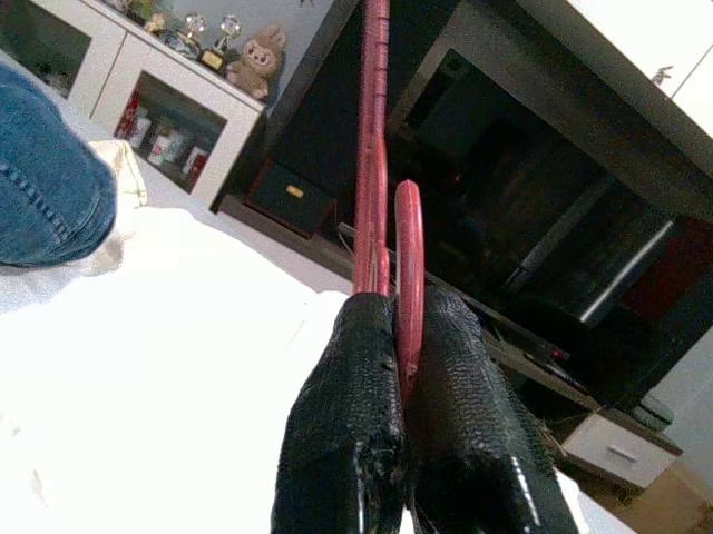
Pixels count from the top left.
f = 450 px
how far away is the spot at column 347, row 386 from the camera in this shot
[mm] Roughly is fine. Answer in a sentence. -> The depth at the spot at column 347, row 386 is 62 mm.
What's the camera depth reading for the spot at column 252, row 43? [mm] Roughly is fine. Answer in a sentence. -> The spot at column 252, row 43 has a depth from the camera of 1401 mm.
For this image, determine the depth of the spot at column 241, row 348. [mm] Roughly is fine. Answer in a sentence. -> The distance between the lens and the spot at column 241, row 348 is 374 mm.
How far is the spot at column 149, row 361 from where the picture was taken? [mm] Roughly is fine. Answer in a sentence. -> Measured from the camera, the spot at column 149, row 361 is 309 mm away.
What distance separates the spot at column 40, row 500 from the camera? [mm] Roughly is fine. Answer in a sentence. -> The range from the camera to the spot at column 40, row 500 is 179 mm.
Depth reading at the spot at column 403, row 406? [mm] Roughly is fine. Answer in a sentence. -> Relative to the camera, the spot at column 403, row 406 sits at a depth of 69 mm.
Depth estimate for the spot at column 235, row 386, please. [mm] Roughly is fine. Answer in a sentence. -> From the viewpoint of this photo, the spot at column 235, row 386 is 329 mm away.
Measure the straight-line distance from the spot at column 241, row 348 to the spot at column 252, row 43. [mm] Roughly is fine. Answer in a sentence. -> In the real scene, the spot at column 241, row 348 and the spot at column 252, row 43 are separated by 1300 mm, point to point.
